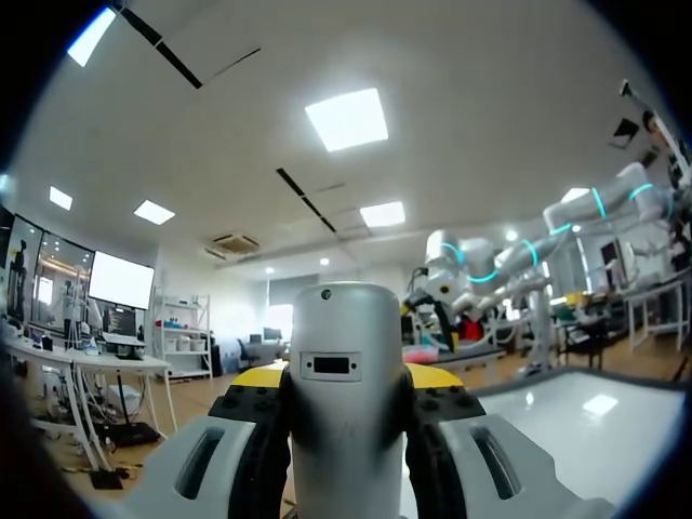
1. Check which of the point at <357, 103> and the point at <278, 184> is farther from the camera.
the point at <278, 184>
2. Check which of the point at <353, 170> and the point at <344, 208> is farther from the camera.
the point at <344, 208>
3. Check which of the point at <313, 163> and the point at <366, 136> is farther from the camera.
the point at <313, 163>
4. How long would a straight line from the point at <366, 136> to the point at <357, 103> be?
1.3 feet
5. Given 20 feet, is the point at <464, 208> nearer the camera than that? True or false?
true
6. In the actual world, the point at <344, 208> is how far from the point at <464, 208>?
6.2 feet
7. Judging from the image, how far is the point at <353, 170> from the point at <278, 184>?
2.9 feet
